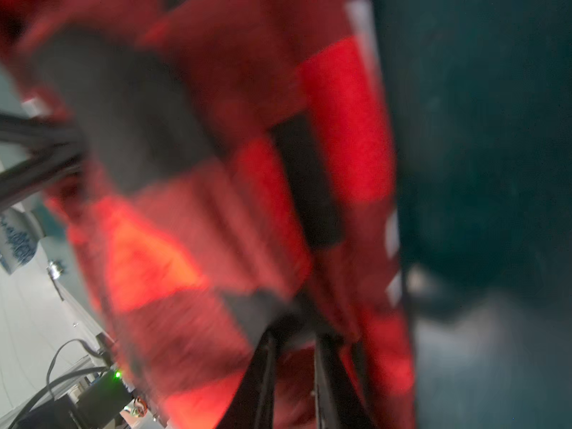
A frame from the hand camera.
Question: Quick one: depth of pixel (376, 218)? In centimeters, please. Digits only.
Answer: 7.3

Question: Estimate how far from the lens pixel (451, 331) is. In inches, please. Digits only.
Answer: 3.2

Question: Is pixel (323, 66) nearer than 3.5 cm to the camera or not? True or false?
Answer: false

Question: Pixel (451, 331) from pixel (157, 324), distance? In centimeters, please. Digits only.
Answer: 10.6

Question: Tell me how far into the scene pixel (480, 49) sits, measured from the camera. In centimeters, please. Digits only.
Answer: 5.2

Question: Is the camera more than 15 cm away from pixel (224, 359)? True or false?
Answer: false

